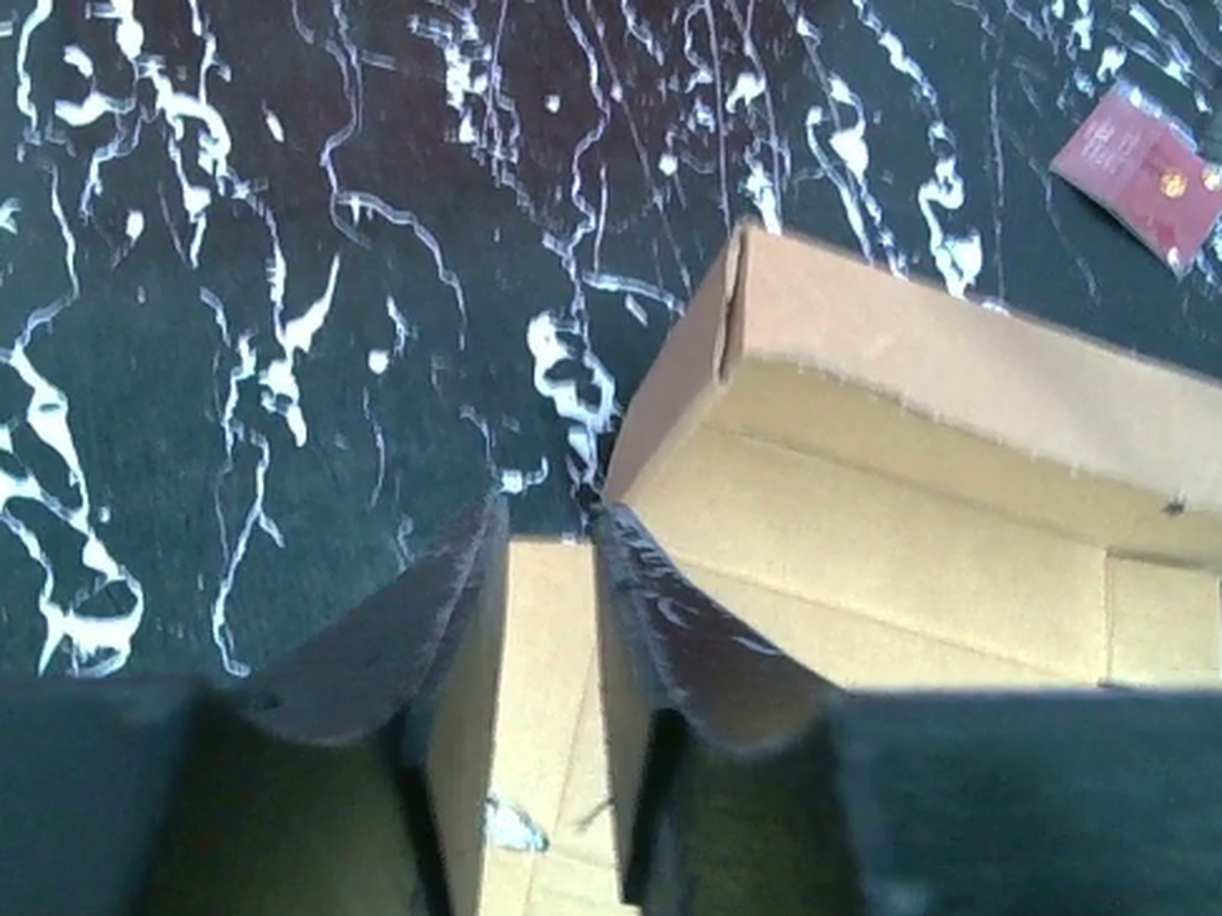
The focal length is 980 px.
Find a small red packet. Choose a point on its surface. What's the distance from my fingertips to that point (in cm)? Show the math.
Where the fingertips would meet: pixel (548, 522), depth ≈ 14.9 cm
Small red packet: pixel (1127, 159), depth ≈ 41.7 cm
Forward = object depth - fingertip depth = 41.7 - 14.9 = 26.8 cm
Right of the fingertips ≈ 24.6 cm
Down from the fingertips ≈ -12.1 cm
Straight-line distance = √(forward² + right² + down²) = √(26.8² + 24.6² + (-12.1)²) = 38.3 cm
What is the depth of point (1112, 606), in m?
0.336
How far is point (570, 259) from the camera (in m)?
0.344
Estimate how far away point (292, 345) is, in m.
0.309
